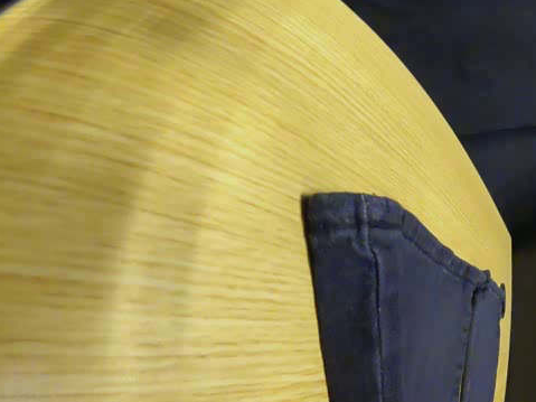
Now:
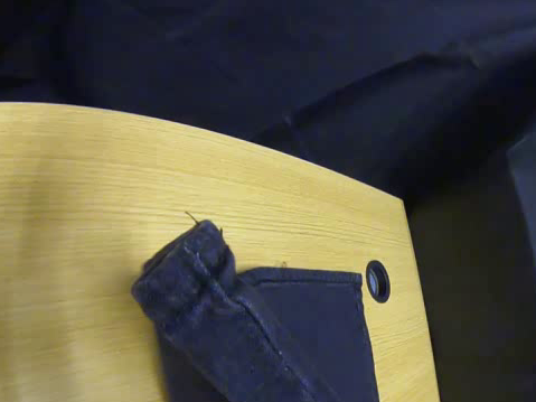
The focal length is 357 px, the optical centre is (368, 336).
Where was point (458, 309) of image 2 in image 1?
out of view
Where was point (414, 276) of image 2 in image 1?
[511, 302]
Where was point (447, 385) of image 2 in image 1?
[514, 396]
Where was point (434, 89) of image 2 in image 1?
out of view
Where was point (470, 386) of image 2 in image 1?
[535, 400]
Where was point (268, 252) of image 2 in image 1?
[480, 262]
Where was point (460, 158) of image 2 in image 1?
out of view
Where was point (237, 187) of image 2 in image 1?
[475, 206]
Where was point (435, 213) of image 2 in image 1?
out of view
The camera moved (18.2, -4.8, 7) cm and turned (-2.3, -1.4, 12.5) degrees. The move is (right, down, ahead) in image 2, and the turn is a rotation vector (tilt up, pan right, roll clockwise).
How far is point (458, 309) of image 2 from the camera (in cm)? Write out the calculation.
In image 1: out of view, so can't triangulate
Depth ≈ 50.4 cm
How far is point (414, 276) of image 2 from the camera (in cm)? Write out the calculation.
In image 1: (511, 302)
Lens distortion: too large to triangulate
Depth ≈ 53.0 cm
